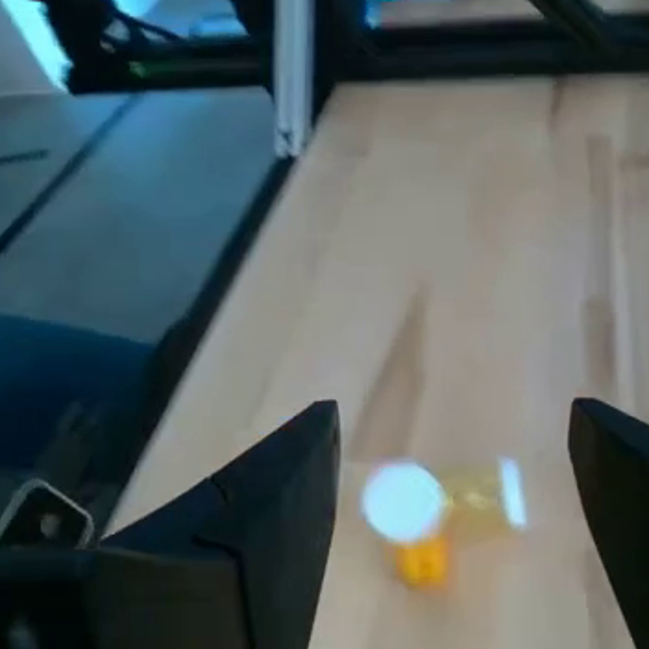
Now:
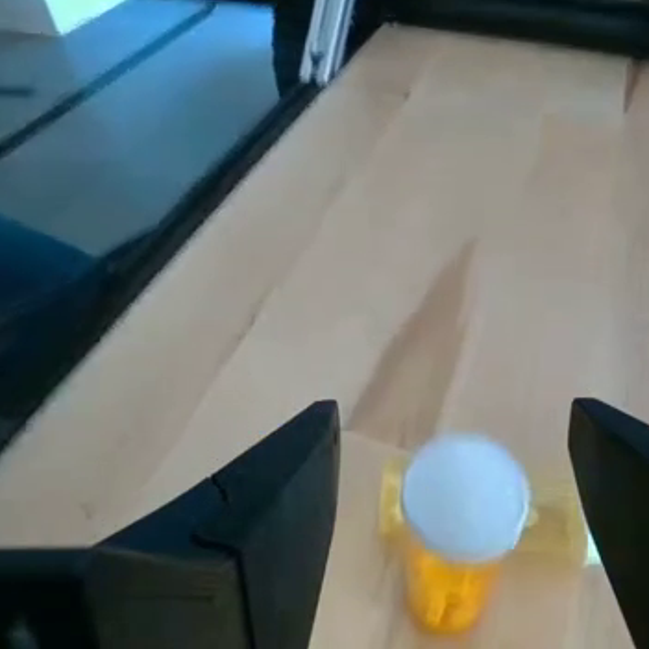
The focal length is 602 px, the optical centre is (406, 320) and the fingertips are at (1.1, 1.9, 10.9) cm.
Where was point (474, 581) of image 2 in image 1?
[440, 550]
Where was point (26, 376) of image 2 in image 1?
[119, 453]
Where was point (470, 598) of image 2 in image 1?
[439, 561]
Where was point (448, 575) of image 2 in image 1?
[415, 550]
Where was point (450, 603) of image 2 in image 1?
[424, 566]
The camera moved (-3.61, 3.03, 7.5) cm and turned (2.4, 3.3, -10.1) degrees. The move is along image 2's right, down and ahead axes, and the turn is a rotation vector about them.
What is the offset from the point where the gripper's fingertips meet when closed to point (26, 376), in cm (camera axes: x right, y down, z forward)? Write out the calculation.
Match in image 1: (119, 453)
Lens distortion: small
With the camera's turn undone = (119, 453) rotated by (-2.4, -3.3, 10.1) degrees = (50, 426)
Parallax in y = 426 - 376 = 50 px
Pixels from centre = 426 - 320 = 106 px
Depth = (focal length * move down - pixels from centre * move ahead) / parallax = (602 * 3.03 - 106 * 7.5) / 50 = (1824.06 - 795) / 50 = 1029.06 / 50 = 20.6 cm
Right of the camera ≈ -13.2 cm
Down from the camera ≈ 1.9 cm
From the fingertips = (right, down, depth) - fingertips = (-13.2, 1.9, 20.6) - (1.1, 1.9, 10.9) = (-14.3, 0.0, 9.7) cm
Between the fingers? no
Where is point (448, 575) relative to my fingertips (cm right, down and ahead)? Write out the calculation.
Match in image 1: (415, 550)
Lens distortion: small
With the camera's turn undone = (415, 550) rotated by (-2.4, -3.3, 10.1) degrees = (337, 575)
Parallax in x = 337 - 448 = -111 px
Pixels from centre = 337 - 406 = -69 px
Depth = (focal length * move right - pixels from centre * move ahead) / parallax = (602 * (-3.61) - (-69) * 7.5) / (-111) = (-2173.22 - (-517.5)) / (-111) = -1655.72 / (-111) = 14.9 cm
Right of the camera = (x - centre x) * depth / focal length = (448 - 406) * 14.9 / 602 = 1.0 cm
Down from the camera = (y - centre y) * depth / focal length = (575 - 320) * 14.9 / 602 = 6.3 cm
From the fingertips = (right, down, depth) - fingertips = (1.0, 6.3, 14.9) - (1.1, 1.9, 10.9) = (-0.1, 4.4, 4.0) cm
Between the fingers? no
